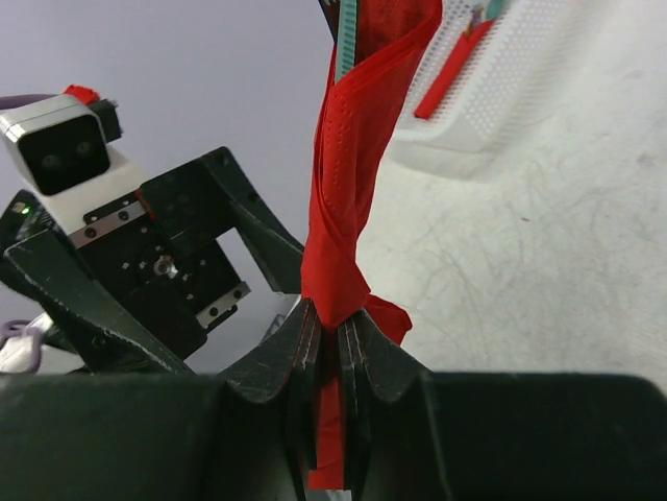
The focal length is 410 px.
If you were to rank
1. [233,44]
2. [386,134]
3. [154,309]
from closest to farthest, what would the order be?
[386,134] → [154,309] → [233,44]

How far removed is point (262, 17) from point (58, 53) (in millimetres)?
317

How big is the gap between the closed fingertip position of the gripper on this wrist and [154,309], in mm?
132

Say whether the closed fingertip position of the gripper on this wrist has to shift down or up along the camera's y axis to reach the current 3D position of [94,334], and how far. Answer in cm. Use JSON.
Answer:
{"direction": "down", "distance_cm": 2.5}

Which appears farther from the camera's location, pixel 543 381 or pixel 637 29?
pixel 637 29

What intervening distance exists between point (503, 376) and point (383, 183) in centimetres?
76.3

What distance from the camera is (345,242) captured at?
108 millimetres

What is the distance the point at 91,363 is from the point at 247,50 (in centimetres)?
63.5

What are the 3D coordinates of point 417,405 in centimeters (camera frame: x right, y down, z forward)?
(0.7, 1.3, 3.4)

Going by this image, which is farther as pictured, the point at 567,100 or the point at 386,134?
the point at 567,100

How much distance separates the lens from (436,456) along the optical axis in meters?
0.03

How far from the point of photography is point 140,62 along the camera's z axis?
64.1 centimetres

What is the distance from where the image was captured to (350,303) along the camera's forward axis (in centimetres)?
11.6

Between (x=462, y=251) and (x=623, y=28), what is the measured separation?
0.33 m

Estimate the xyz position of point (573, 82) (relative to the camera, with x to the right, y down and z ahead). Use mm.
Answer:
(311, -213, 521)

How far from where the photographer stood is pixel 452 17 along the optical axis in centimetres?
73.8

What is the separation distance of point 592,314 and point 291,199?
0.57m

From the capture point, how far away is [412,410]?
37mm

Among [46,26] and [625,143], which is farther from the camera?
[46,26]

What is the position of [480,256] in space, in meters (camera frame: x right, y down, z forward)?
(0.192, 0.009, 0.526)

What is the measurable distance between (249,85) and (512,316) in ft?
1.86

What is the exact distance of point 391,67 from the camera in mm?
94

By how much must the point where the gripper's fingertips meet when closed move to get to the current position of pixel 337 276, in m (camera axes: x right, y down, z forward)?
(0.004, -0.011, -0.038)

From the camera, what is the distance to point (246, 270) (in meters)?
0.83

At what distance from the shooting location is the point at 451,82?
2.362 ft

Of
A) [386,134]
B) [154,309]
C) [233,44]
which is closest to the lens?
[386,134]

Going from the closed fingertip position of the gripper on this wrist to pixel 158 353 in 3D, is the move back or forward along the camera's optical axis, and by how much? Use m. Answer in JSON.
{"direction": "forward", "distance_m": 0.027}
